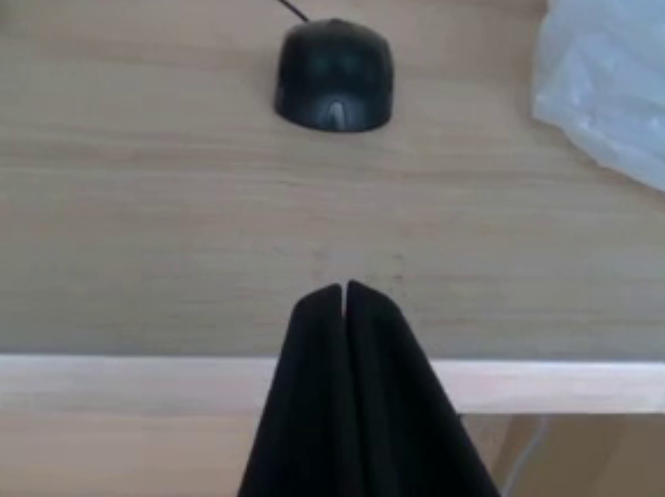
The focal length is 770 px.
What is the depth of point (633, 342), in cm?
22.4
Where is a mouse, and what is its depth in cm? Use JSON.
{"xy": [333, 84], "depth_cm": 32.3}
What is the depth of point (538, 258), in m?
0.256
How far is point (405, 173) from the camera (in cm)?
30.1
